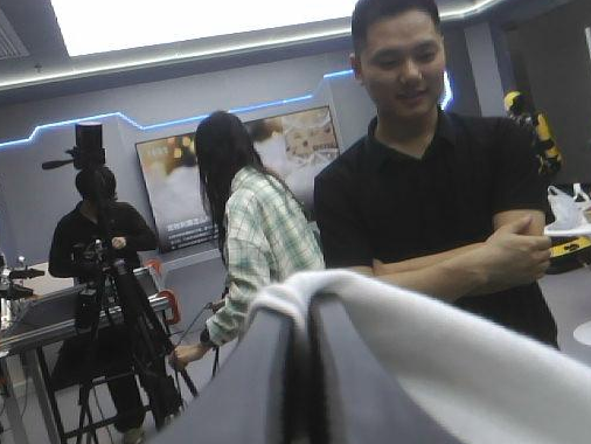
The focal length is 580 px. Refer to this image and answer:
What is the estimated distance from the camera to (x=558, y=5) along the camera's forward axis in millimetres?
5036

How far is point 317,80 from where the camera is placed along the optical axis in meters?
5.132

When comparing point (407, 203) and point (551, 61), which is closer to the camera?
point (407, 203)

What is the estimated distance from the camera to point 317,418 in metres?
0.096

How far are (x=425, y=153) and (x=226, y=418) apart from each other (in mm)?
988

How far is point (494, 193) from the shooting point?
1030 mm

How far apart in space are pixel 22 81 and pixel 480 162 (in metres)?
4.126

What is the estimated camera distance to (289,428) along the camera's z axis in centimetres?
9.9

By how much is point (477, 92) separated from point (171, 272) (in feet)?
10.803

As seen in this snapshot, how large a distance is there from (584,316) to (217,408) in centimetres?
431.9

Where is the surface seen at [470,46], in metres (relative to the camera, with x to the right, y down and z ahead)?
(1.684, -1.699, 5.478)

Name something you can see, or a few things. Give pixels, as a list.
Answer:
- T-shirt (491, 384)

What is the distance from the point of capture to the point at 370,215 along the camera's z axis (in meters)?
1.039

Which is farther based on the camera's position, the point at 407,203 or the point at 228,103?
the point at 228,103

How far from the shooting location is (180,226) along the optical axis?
492.0 centimetres

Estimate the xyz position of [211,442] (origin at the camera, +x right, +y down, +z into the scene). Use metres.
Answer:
(-0.010, 0.025, 0.069)

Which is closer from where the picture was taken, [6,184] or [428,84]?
[428,84]

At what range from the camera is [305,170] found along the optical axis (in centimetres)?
504.9
